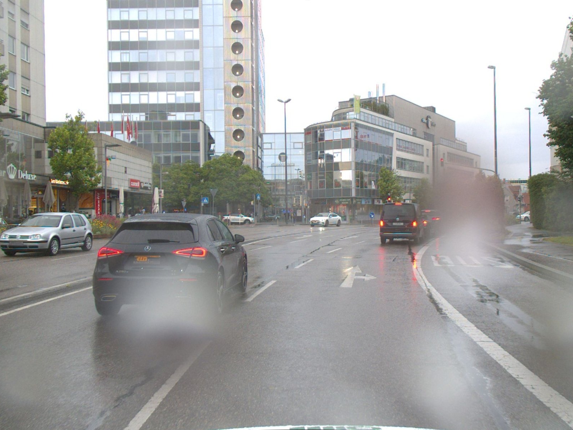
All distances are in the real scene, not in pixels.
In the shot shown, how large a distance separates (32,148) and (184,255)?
43037 mm

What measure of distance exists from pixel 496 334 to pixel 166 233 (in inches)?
169

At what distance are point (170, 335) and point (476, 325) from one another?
3.92 meters

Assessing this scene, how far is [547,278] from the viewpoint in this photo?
41.8ft

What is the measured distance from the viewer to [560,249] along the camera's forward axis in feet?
64.0

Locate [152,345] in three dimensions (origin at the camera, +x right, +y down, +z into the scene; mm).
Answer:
(-1671, 1545, 7279)

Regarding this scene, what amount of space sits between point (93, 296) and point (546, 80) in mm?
31919

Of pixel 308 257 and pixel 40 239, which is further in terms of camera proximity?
pixel 40 239

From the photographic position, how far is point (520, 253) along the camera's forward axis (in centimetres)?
1799

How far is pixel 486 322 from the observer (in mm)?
7676

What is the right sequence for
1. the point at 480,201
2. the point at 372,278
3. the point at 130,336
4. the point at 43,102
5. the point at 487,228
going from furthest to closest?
1. the point at 43,102
2. the point at 480,201
3. the point at 487,228
4. the point at 372,278
5. the point at 130,336

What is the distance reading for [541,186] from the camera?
42552 mm

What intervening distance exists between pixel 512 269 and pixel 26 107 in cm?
5109

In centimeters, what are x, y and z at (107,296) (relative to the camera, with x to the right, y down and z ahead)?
(-227, 98, 743)

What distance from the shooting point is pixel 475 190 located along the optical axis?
112ft

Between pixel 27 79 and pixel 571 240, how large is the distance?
4957cm

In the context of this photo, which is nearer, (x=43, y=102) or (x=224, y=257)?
(x=224, y=257)

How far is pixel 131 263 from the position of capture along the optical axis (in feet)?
24.6

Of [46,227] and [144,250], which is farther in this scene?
[46,227]

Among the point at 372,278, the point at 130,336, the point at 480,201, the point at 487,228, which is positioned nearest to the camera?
the point at 130,336

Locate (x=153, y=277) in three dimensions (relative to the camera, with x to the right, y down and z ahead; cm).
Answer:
(-171, 76, 751)

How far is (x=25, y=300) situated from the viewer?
382 inches

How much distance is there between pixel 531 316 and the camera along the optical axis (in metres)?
8.10
